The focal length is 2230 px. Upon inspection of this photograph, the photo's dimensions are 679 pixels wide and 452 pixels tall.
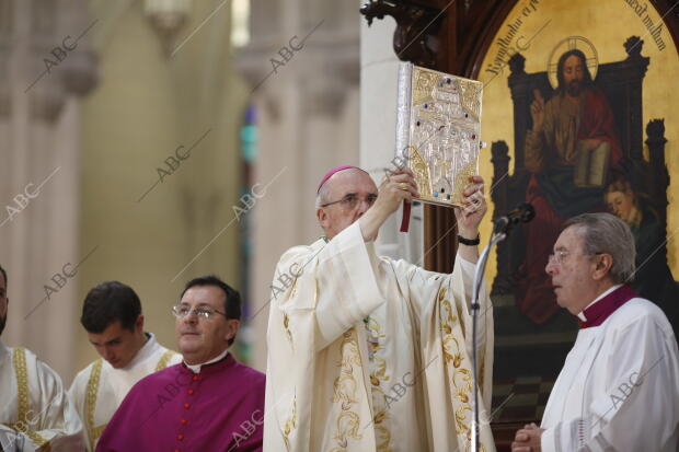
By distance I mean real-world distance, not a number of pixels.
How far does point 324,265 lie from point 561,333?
208cm

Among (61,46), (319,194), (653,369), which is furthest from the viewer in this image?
(61,46)

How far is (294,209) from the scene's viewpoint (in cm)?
2794

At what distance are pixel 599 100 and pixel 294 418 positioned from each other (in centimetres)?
261

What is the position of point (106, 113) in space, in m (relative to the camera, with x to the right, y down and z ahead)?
(-3.31, -1.60, 31.73)

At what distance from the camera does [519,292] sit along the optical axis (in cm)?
1166

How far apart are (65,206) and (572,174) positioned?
57.7 feet

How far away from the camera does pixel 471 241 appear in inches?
388

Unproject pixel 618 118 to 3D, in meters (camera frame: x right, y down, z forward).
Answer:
(1.38, -0.53, 11.07)

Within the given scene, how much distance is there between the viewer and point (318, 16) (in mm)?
28281

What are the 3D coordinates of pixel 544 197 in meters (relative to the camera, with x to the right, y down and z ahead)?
(1.06, -0.15, 11.56)

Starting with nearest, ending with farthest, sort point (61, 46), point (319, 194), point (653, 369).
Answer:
point (653, 369) < point (319, 194) < point (61, 46)

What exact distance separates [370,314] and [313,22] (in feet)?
58.8

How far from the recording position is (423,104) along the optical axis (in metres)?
9.59

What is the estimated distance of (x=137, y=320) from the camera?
552 inches

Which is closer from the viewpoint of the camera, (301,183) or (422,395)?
(422,395)

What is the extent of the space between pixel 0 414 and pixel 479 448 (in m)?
4.20

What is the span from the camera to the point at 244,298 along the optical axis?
1357 inches

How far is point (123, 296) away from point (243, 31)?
803 inches

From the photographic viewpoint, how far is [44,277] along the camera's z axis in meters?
27.2

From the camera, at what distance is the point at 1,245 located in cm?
2656

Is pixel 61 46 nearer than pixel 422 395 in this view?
No

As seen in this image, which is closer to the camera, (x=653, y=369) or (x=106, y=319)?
(x=653, y=369)
